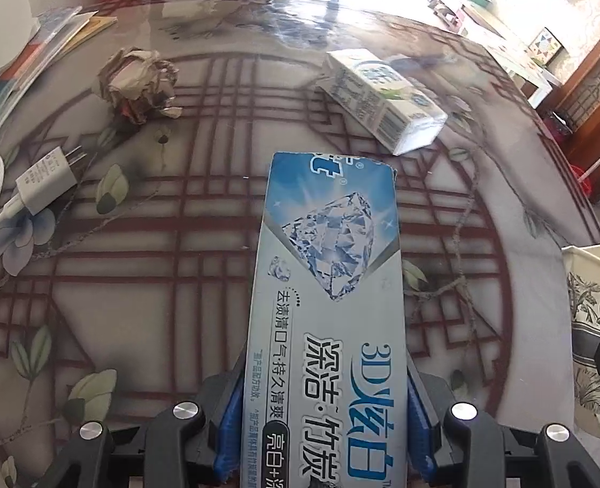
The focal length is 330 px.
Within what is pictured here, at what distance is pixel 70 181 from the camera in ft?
0.617

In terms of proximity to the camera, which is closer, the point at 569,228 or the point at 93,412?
the point at 93,412

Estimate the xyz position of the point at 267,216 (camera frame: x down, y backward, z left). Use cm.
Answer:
(-0.9, -11.1, 1.1)

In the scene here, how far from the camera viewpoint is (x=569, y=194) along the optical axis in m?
0.304

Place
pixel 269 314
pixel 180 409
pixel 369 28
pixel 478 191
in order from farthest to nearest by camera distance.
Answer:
pixel 369 28 > pixel 478 191 > pixel 269 314 > pixel 180 409

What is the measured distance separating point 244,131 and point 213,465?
228mm

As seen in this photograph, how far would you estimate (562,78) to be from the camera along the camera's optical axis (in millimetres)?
1712

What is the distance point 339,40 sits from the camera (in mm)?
355

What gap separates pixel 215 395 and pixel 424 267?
0.168 meters

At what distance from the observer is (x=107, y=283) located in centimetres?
16.9

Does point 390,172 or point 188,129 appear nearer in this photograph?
point 390,172

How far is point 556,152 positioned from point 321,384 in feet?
1.556

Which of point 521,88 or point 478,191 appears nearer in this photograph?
point 478,191

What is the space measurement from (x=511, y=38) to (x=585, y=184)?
148.4cm

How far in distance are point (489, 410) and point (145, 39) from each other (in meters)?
0.485

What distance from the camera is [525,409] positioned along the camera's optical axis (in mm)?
168

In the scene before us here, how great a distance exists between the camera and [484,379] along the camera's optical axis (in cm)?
17.6

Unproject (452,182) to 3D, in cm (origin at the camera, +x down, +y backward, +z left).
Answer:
(-5.5, -25.8, -12.9)

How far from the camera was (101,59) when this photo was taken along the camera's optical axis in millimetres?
276

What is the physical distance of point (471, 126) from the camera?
31.3 centimetres

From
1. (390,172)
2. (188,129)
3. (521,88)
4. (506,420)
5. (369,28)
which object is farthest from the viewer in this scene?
(521,88)

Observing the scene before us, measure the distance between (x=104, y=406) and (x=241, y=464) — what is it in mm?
110

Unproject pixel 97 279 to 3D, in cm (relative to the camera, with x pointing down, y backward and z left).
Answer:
(1.8, -16.8, 12.1)
